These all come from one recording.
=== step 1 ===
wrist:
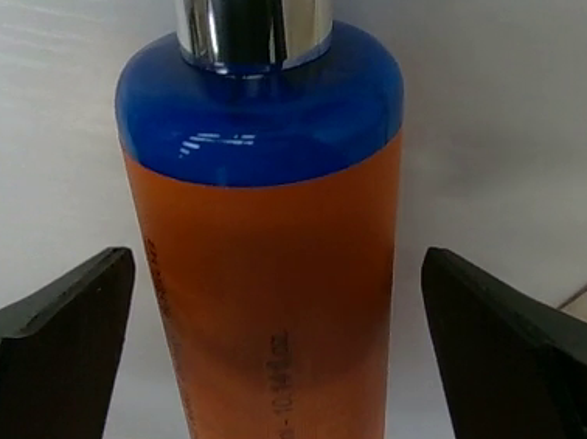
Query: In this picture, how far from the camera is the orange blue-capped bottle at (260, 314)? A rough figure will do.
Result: About 0.11 m.
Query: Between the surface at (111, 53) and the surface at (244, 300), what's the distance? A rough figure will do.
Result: About 0.07 m.
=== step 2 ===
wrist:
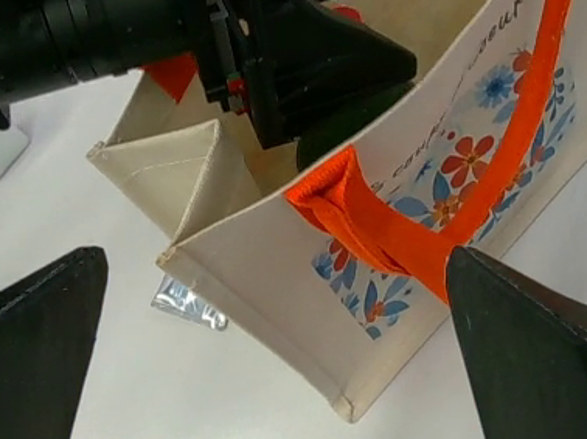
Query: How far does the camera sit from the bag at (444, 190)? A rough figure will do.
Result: About 0.35 m.
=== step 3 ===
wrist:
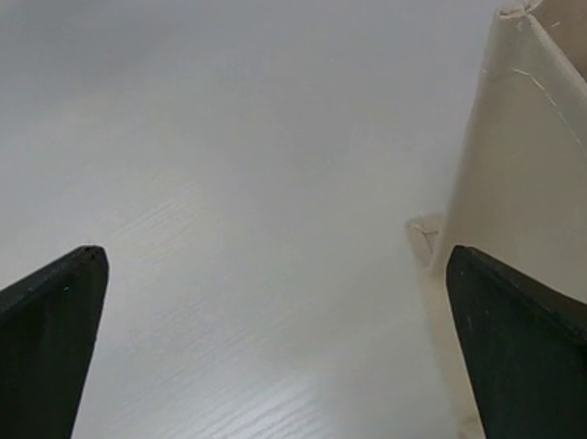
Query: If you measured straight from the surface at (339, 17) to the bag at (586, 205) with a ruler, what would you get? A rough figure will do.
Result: About 0.30 m.
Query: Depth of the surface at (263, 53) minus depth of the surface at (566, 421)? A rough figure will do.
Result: About 0.37 m.
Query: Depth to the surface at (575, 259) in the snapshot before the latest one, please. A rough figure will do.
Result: About 0.46 m.
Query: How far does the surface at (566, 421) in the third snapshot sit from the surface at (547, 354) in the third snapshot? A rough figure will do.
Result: About 0.01 m.
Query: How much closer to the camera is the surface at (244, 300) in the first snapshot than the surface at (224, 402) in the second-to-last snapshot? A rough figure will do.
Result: 0.39 m.
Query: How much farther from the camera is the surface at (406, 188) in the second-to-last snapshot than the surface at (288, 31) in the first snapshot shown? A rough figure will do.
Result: 0.22 m.
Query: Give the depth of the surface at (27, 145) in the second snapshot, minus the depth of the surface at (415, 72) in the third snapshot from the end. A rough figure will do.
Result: 0.56 m.
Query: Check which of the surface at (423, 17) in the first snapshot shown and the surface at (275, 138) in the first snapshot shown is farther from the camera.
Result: The surface at (423, 17) in the first snapshot shown.
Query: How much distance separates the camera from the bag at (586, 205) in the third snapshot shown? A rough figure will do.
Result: About 0.20 m.
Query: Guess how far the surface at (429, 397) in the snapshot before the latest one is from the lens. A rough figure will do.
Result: About 0.45 m.
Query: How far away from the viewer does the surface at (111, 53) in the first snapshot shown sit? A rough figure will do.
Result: About 0.14 m.
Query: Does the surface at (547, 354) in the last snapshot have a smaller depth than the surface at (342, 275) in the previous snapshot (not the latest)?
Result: Yes.
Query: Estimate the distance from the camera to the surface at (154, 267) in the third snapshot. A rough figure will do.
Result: About 0.43 m.
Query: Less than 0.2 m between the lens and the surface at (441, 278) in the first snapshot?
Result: Yes.
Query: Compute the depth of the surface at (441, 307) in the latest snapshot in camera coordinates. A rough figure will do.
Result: About 0.40 m.
